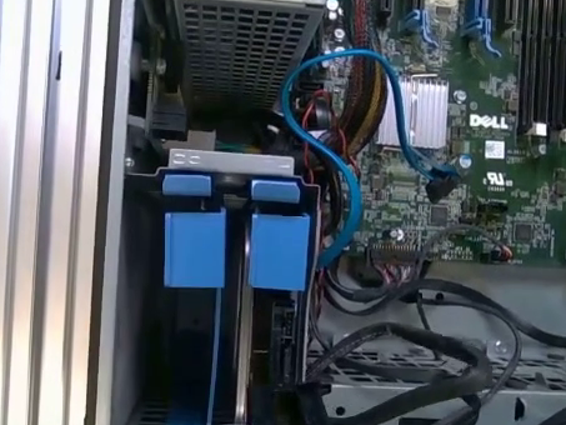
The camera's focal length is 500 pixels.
Prompt: what depth is the spot at pixel (x=24, y=51) at
Response: about 316 mm

Prompt: Which has the larger depth value, the spot at pixel (x=329, y=313) or the spot at pixel (x=141, y=419)?
Response: the spot at pixel (x=329, y=313)

Prompt: From where this photo was taken, how far away is the spot at pixel (x=370, y=160)?
Response: about 324 mm

Prompt: What depth would a depth sensor at the camera report for the spot at pixel (x=8, y=65)?
Response: about 313 mm

Prompt: depth from camera for the spot at pixel (x=545, y=233)
Response: about 341 mm

Prompt: Find the distance between the spot at pixel (x=349, y=293) and the camera.
Response: about 311 mm

